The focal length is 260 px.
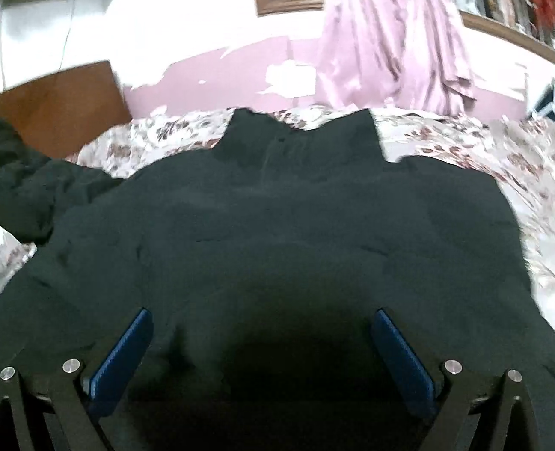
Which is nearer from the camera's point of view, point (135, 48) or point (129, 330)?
point (129, 330)

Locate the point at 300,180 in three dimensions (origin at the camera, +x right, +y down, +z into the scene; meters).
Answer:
(0.026, -0.050, 0.289)

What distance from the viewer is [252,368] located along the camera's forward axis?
0.373 ft

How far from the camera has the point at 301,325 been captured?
12.9cm

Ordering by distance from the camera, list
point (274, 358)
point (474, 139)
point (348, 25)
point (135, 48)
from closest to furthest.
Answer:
1. point (274, 358)
2. point (474, 139)
3. point (348, 25)
4. point (135, 48)

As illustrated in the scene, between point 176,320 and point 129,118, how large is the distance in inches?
60.04

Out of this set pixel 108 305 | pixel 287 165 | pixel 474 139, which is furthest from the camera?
pixel 474 139

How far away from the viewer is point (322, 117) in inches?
29.94

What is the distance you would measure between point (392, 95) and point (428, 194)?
0.885 metres

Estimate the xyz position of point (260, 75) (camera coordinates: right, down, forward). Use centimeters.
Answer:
(-6.4, -66.7, 104.0)

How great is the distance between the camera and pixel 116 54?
1.081 m

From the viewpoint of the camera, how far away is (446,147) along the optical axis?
378 millimetres

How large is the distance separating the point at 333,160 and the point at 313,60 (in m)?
0.878

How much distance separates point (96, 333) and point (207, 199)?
0.548 ft

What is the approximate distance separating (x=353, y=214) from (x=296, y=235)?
5.5cm

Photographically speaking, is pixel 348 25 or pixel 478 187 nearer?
pixel 478 187

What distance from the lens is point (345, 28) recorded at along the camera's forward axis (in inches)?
31.03

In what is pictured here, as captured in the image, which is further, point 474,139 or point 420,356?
point 474,139

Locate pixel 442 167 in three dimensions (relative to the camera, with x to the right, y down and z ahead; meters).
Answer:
(0.191, -0.068, 0.257)

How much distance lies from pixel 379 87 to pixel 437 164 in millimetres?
808

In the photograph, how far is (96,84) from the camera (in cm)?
99.4

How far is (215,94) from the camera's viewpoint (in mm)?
1140

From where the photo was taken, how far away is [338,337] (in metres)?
0.121
